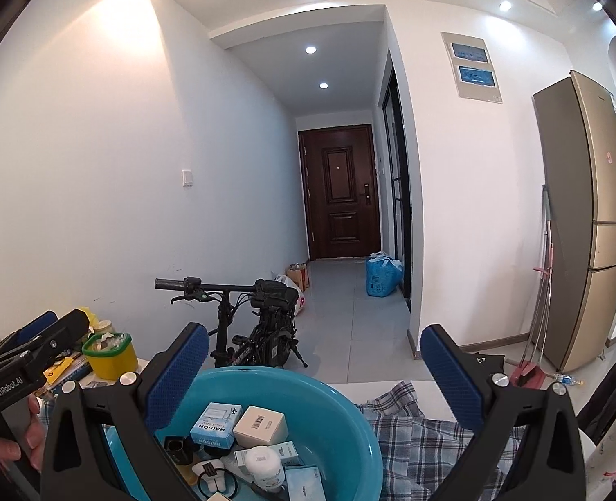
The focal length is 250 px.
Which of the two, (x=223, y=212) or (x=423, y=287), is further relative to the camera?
(x=223, y=212)

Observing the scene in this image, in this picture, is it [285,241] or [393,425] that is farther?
[285,241]

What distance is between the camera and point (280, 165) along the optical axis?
9.592ft

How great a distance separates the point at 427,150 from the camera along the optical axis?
1.194 metres

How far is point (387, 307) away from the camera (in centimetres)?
230.8

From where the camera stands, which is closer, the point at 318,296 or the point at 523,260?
the point at 523,260

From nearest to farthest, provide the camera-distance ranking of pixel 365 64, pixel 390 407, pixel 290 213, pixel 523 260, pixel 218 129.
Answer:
1. pixel 390 407
2. pixel 523 260
3. pixel 218 129
4. pixel 365 64
5. pixel 290 213

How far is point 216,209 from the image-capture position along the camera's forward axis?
1.567m

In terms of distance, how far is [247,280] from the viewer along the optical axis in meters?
1.972

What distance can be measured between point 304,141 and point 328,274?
2.182 m

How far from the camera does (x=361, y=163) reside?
12.400 feet

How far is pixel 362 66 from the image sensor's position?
2069 mm

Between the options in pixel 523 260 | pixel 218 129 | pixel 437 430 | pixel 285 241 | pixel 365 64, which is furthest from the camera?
pixel 285 241

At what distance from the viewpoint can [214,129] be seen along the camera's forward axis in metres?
1.483

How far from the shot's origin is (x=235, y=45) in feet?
4.714

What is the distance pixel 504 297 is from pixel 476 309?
8.89 inches

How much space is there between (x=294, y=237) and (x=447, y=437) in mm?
3228

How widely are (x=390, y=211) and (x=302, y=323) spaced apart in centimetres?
184.1

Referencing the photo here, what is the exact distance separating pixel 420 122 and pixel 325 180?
285.2 centimetres

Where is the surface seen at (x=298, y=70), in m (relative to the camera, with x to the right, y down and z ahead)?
(-0.105, -1.887, 2.154)

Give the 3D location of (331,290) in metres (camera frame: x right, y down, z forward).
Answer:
(0.271, 0.466, 2.883)

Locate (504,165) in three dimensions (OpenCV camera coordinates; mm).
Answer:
(1159, -510, 1092)

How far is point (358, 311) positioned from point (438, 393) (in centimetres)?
199.6
